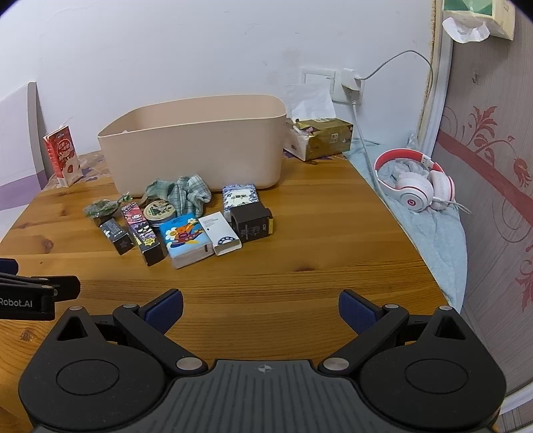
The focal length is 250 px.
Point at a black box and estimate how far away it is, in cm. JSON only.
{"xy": [252, 221], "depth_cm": 28.1}
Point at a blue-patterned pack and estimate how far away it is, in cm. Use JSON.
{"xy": [240, 197], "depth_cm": 33.0}
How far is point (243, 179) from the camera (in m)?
0.357
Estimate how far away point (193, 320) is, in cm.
21.4
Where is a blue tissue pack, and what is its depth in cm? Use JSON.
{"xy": [187, 240], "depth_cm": 26.5}
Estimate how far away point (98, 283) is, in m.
0.237
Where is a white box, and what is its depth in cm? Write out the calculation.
Position in the image: (220, 233)
Opposite edges: (209, 238), (231, 227)
Size in pixels = sqrt((231 - 209)^2 + (238 - 227)^2) = 25 px
True size ≈ 2.9 cm
Depth = focal length * true size / size in pixels = 250 * 2.9 / 25 = 29.0 cm
